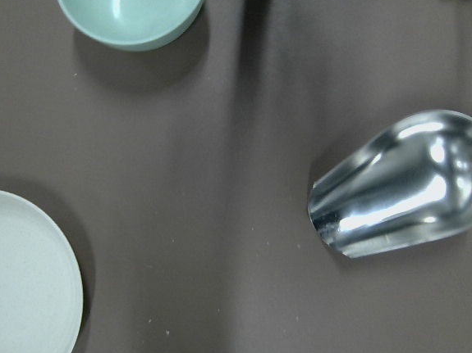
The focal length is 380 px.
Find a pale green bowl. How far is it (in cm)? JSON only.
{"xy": [126, 22], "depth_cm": 35.1}
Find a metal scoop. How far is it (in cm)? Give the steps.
Pixel: (400, 194)
Edges: (382, 132), (408, 244)
Size in pixels = sqrt((408 - 382)^2 + (244 - 132)^2) = 115 px
Physical size ≈ 8.9 cm
Depth = focal length * physical size / size in pixels = 380 * 8.9 / 115 = 29.4 cm
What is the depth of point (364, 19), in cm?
33.7
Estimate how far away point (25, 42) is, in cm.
36.8
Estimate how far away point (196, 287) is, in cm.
32.5
